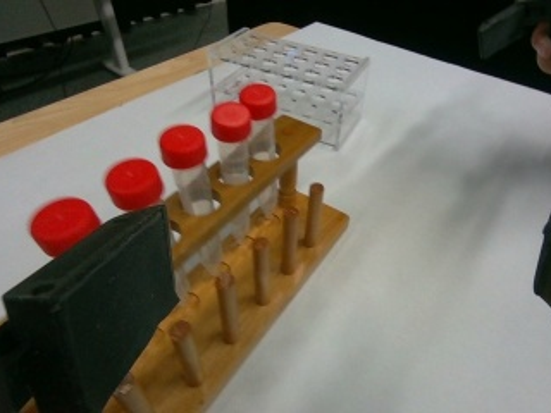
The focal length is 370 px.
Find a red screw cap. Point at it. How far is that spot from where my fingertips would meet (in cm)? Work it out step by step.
Where the fingertips would meet: pixel (352, 228), depth ≈ 11.2 cm
Red screw cap: pixel (183, 145), depth ≈ 16.6 cm
Forward = object depth − fingertip depth = 16.6 − 11.2 = 5.4 cm
Right of the fingertips ≈ -7.0 cm
Down from the fingertips ≈ -3.4 cm
Straight-line distance = √(forward² + right² + down²) = √(5.4² + (-7.0)² + (-3.4)²) = 9.5 cm
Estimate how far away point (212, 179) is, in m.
0.220
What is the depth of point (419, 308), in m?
0.266
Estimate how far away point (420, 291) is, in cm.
27.7
